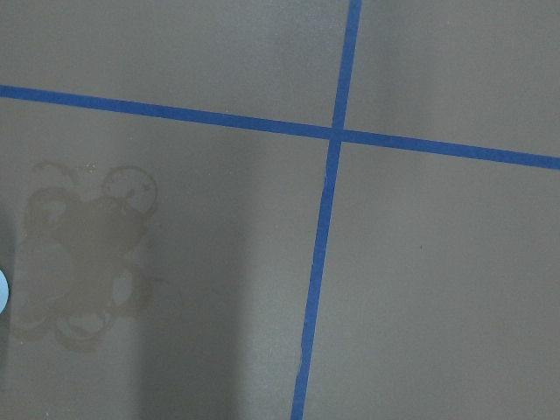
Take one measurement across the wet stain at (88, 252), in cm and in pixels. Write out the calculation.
Physical size ≈ 13.2 cm
Edges: (78, 351), (95, 197)
Size in the image = √((95 - 78)² + (351 - 197)²) = 155 px
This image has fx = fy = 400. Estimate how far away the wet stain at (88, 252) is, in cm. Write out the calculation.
Distance from the camera = focal length × physical size / size in the image = 400 × 13.2 / 155 = 34.1 cm
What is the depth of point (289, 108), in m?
0.335
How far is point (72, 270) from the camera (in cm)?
34.2
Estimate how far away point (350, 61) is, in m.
0.334
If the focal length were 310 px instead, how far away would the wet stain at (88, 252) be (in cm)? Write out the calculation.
Distance from the camera = focal length × physical size / size in the image = 310 × 13.2 / 155 = 26.4 cm
